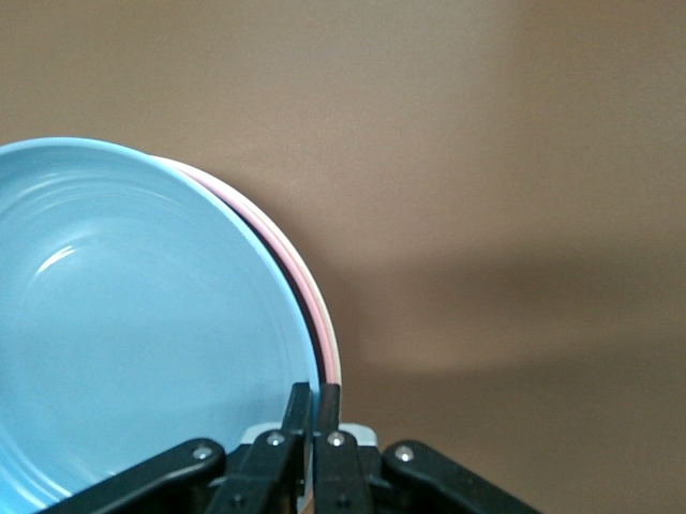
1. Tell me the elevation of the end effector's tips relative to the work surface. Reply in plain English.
To bring its tips level with the work surface, the hand must descend 3.9 cm.
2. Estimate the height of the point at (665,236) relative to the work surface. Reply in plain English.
Relative to the work surface, the height of the point at (665,236) is 0.0 cm.
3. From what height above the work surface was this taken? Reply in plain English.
The camera is 19.5 cm above the work surface.
